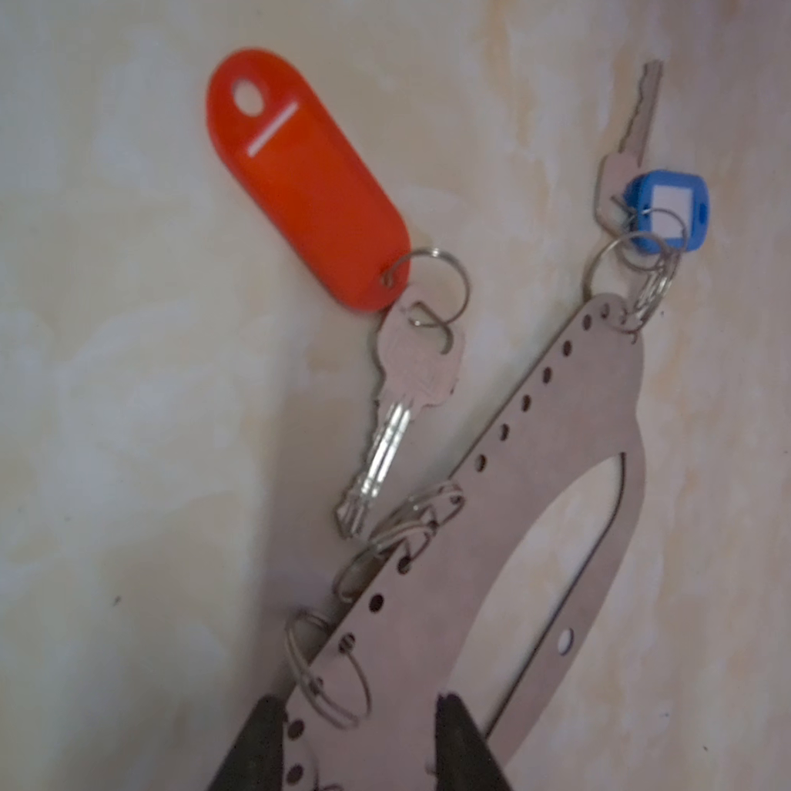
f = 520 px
### Check the distance from my fingertips to the red tag at (302, 175). In inches, please. Round it. Reply in plain English.
My estimate: 4 in.

